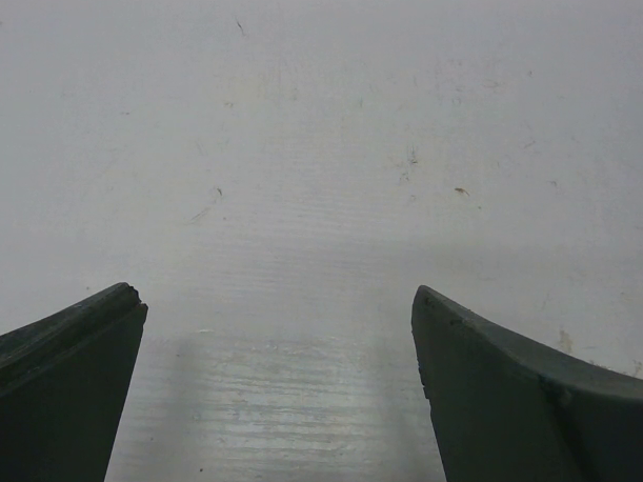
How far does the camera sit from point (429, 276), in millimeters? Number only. 203
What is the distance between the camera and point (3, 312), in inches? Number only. 7.3
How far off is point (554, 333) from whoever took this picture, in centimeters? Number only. 19.4
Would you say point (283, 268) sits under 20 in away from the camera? yes
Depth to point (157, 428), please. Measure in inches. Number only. 6.6
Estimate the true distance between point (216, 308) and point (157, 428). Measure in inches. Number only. 2.0
